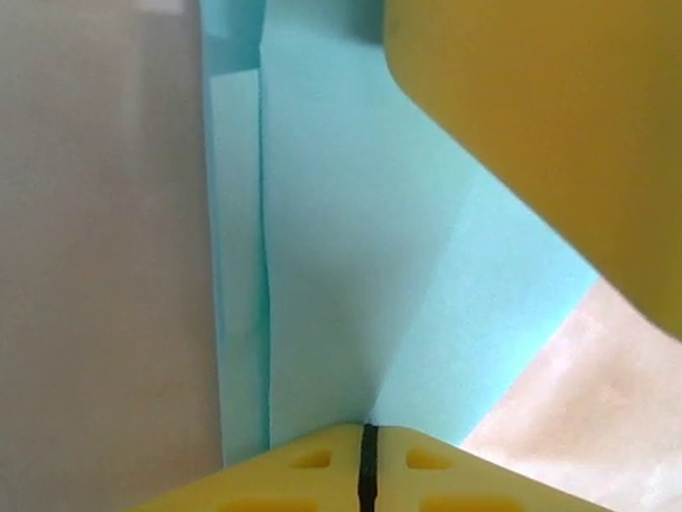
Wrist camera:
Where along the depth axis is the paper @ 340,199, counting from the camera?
The depth is 7.7 centimetres.
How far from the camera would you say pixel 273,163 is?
The camera is 7.3 centimetres from pixel 273,163.
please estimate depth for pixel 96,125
Its depth is about 6.6 centimetres.
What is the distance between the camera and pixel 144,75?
It's 6.6 centimetres away.
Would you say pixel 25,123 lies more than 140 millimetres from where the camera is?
No.
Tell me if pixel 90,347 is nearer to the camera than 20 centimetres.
Yes.
